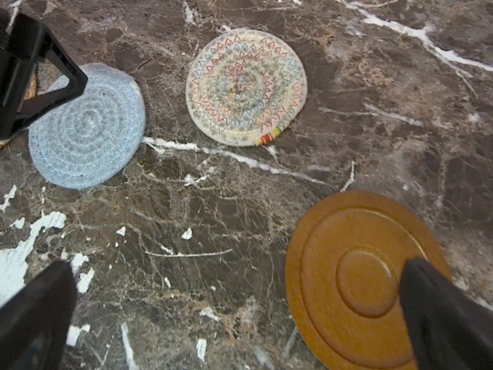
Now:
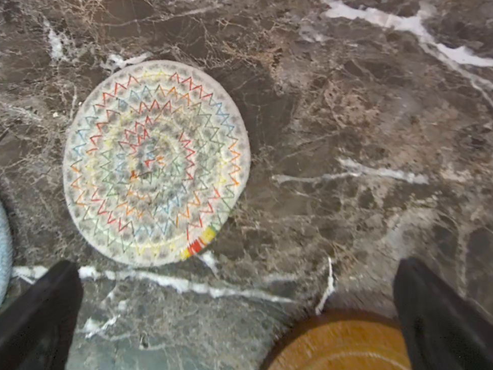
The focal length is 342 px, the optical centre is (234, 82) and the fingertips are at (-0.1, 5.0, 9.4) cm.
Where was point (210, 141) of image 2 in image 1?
[282, 79]
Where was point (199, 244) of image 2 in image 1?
[269, 136]
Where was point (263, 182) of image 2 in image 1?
[313, 110]
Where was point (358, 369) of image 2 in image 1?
[366, 225]
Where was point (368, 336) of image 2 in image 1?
[375, 202]
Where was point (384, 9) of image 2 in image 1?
[401, 23]
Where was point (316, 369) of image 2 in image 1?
[338, 218]
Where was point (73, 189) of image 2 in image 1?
[192, 93]
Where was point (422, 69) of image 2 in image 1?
[424, 60]
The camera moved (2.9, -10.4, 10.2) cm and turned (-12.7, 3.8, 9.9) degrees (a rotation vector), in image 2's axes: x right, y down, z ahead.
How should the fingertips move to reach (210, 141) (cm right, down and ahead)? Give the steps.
Same point in image 1: (282, 79)
Lens distortion: small
Corrected for the turn = (282, 79) rotated by (12.7, -3.8, -9.9) degrees = (252, -4)
Parallax in y = -4 − 141 = -145 px
Pixels from centre = -4 − 82 = -86 px
Depth = (focal length × move down − pixels from centre × move ahead) ÷ parallax = (342 × (-10.4) − (-86) × 10.2) ÷ (-145) = (-3556.8 − (-877.2)) ÷ (-145) = -2679.6 ÷ (-145) = 18.5 cm
Right of the camera ≈ -1.3 cm
Down from the camera ≈ 2.9 cm
From the fingertips = (right, down, depth) − fingertips = (-1.3, 2.9, 18.5) − (-0.1, 5.0, 9.4) = (-1.2, -2.1, 9.1) cm
Between the fingers? no
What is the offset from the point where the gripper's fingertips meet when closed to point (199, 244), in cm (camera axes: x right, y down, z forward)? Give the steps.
Same point in image 1: (269, 136)
Lens distortion: small
Corrected for the turn = (269, 136) rotated by (12.7, -3.8, -9.9) degrees = (248, 55)
Parallax in y = 55 − 244 = -189 px
Pixels from centre = 55 − 82 = -27 px
Depth = (focal length × move down − pixels from centre × move ahead) ÷ parallax = (342 × (-10.4) − (-27) × 10.2) ÷ (-189) = (-3556.8 − (-275.4)) ÷ (-189) = -3281.4 ÷ (-189) = 17.4 cm
Right of the camera ≈ -1.7 cm
Down from the camera ≈ 7.7 cm
From the fingertips = (right, down, depth) − fingertips = (-1.7, 7.7, 17.4) − (-0.1, 5.0, 9.4) = (-1.6, 2.7, 8.0) cm
Between the fingers? no
